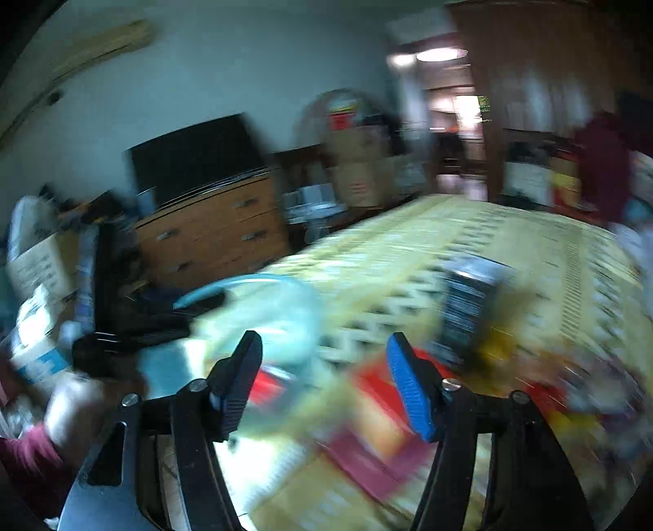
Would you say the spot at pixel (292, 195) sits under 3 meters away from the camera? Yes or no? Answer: yes
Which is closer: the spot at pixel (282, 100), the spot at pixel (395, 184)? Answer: the spot at pixel (282, 100)
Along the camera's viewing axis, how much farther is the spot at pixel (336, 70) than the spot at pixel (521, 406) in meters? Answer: Around 1.78 meters deeper.
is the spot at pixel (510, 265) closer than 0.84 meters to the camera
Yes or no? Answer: yes
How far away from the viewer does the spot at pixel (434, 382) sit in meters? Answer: Close to 0.09 meters.
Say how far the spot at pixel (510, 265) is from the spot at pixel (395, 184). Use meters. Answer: Around 1.52 meters.
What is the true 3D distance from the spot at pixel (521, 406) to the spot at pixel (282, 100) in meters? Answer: Estimated: 2.15 meters.
